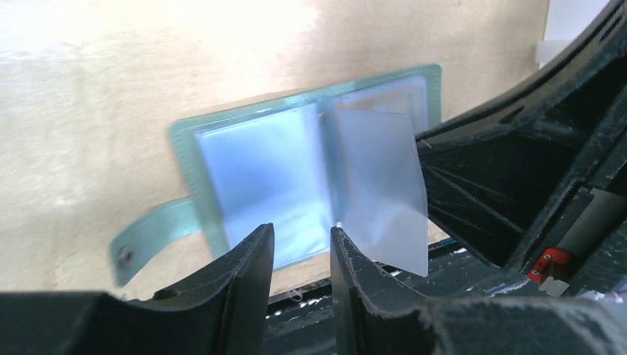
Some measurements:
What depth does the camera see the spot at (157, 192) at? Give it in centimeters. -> Around 16.1cm.
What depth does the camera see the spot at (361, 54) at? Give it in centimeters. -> Around 17.7cm.
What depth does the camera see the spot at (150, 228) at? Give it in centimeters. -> Around 15.9cm.
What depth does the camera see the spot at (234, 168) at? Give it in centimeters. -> Around 16.8cm.
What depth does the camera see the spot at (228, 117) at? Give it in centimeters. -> Around 16.0cm.
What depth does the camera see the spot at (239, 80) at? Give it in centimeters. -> Around 15.8cm.
